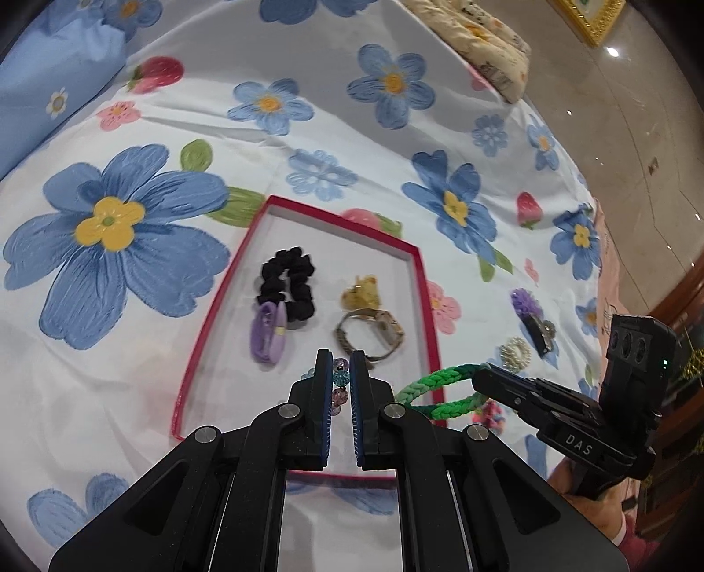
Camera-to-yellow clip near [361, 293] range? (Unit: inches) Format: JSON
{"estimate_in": 10.8}
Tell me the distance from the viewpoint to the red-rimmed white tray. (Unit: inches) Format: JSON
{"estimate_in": 12.8}
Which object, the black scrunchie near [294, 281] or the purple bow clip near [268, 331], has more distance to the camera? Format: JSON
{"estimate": "black scrunchie"}
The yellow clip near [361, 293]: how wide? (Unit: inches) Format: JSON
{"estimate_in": 1.5}
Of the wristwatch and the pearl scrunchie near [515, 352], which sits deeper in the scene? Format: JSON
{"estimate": "pearl scrunchie"}
